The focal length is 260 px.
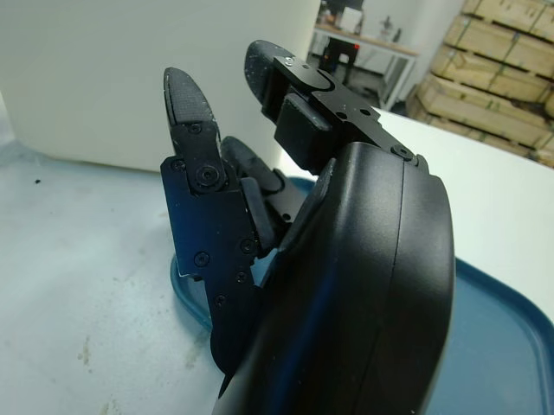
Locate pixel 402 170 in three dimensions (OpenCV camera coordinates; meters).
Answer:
(0.039, -0.009, 0.075)

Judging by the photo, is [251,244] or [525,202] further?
[525,202]

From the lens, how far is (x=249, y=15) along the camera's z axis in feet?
0.516

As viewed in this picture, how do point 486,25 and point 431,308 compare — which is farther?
point 486,25

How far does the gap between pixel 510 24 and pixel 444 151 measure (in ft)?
10.088

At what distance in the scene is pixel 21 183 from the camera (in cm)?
19.2

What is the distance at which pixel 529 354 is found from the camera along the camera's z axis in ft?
0.544

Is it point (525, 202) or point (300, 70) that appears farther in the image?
point (525, 202)

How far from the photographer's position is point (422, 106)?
276.3cm

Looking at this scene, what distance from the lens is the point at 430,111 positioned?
260.8cm

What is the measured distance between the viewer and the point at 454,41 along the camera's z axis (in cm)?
256.4

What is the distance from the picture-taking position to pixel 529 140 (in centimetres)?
225.0

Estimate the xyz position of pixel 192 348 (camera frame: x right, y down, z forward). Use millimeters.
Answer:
(-39, 76, 135)

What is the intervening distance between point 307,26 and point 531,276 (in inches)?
11.57

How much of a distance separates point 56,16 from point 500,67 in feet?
11.335

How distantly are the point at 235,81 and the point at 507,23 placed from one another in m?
3.437

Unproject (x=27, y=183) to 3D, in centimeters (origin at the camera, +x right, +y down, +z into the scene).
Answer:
(-18.2, -1.5, 19.3)

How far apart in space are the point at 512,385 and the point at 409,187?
0.177 m

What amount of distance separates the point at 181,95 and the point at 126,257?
12.3 centimetres

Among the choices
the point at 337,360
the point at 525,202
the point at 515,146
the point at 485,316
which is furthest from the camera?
the point at 515,146

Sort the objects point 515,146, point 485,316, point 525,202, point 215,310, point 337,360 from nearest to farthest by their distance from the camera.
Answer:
1. point 337,360
2. point 215,310
3. point 485,316
4. point 525,202
5. point 515,146

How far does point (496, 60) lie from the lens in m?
2.414

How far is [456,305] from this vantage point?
18.7 cm
